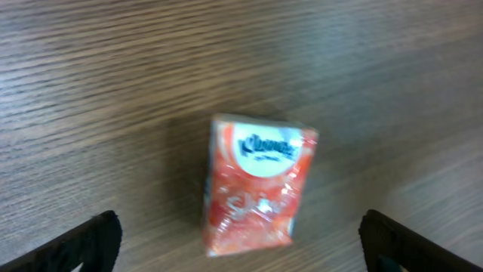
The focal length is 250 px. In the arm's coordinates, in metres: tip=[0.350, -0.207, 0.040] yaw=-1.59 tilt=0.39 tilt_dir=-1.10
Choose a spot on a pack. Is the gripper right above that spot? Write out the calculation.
Pack: pixel (257, 183)
Where the gripper would land: (220, 190)
Gap right in the picture ≈ 0.019 m
Gap up in the picture ≈ 0.002 m
Picture right, in the arm's axes = (cos(yaw), sin(yaw)) = (cos(-1.59), sin(-1.59)) = (-0.019, -1.000)
Picture up, in the arm's axes = (-sin(yaw), cos(yaw)) = (1.000, -0.019)
Move = gap right * picture right + gap up * picture up = 0.019 * (-0.019, -1.000) + 0.002 * (1.000, -0.019) = (0.002, -0.019) m
Goal = tip + move = (0.350, -0.207) + (0.002, -0.019) = (0.352, -0.226) m
Distance to move = sqrt(0.002^2 + (-0.019)^2) = 0.019 m
Lined up (within 0.02 m)? 0.019 < 0.02, so yes
